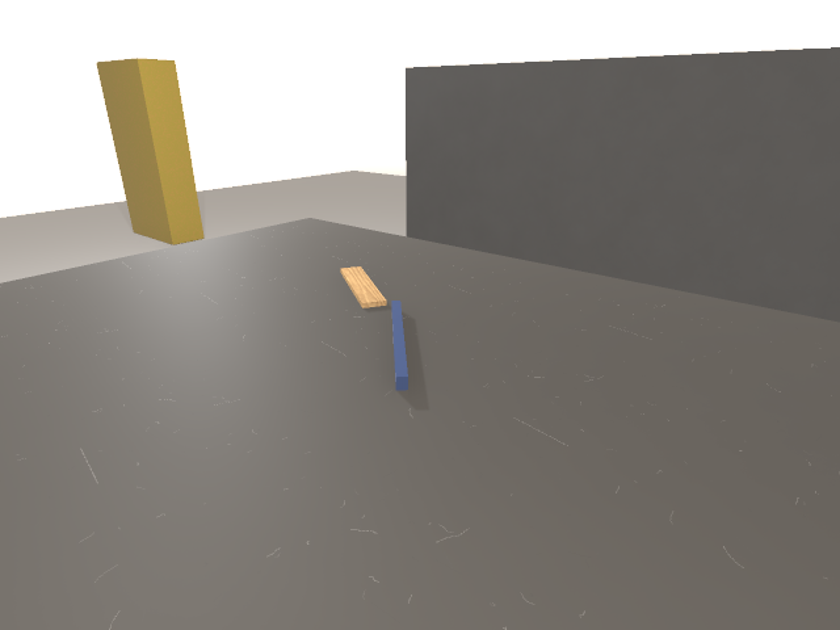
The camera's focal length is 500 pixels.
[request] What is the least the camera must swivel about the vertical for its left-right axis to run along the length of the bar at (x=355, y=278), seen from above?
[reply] around 71 degrees
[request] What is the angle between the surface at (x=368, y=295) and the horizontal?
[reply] around 1 degree
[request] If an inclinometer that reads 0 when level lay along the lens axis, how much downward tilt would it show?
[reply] around 23 degrees
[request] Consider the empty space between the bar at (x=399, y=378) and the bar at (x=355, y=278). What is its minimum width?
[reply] around 16 mm
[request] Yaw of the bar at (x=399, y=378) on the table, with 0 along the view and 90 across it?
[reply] around 4 degrees
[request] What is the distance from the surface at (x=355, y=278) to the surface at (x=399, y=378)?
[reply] around 245 mm
